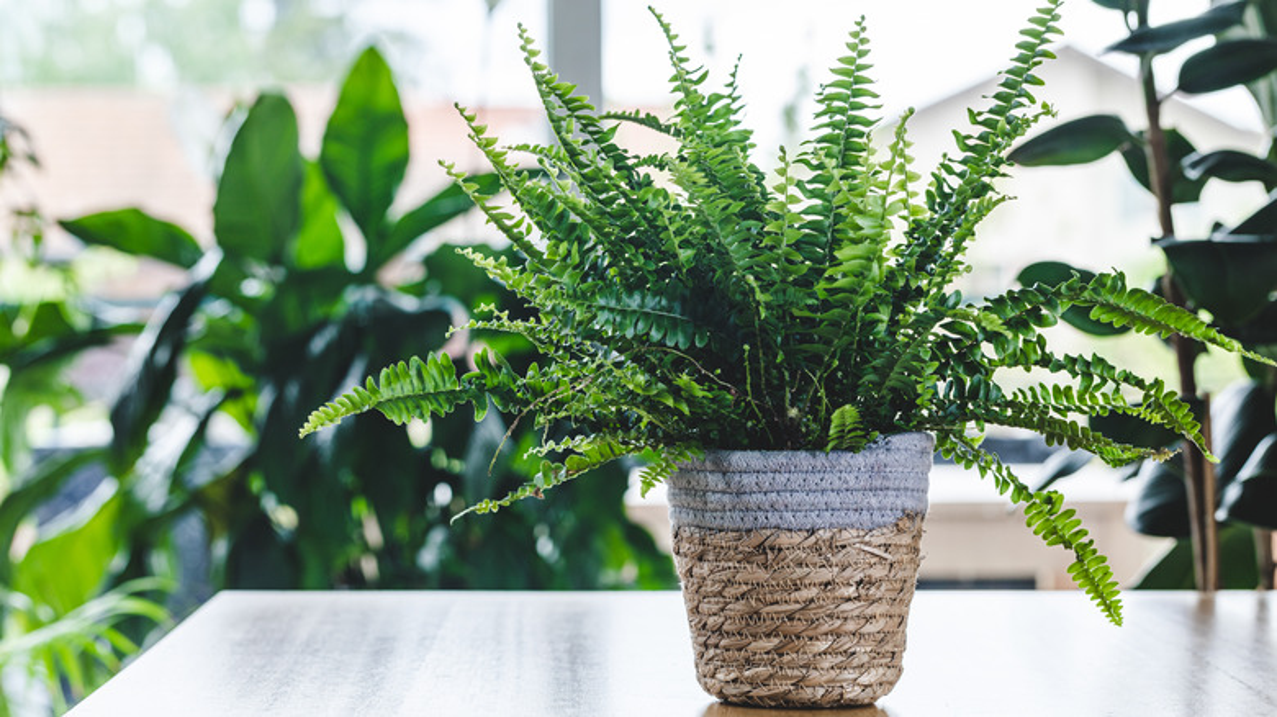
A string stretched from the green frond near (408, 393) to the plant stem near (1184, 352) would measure 823 millimeters.
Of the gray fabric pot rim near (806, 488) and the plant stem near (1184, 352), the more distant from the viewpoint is the plant stem.
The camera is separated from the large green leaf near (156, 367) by 1796 millimeters.
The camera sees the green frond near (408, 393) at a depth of 1014 millimeters.
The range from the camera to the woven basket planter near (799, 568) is 1022 millimeters.
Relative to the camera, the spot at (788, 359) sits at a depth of 1029 millimeters.
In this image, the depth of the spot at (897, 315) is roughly 1033 millimeters.
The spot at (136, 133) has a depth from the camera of 2464 millimeters.
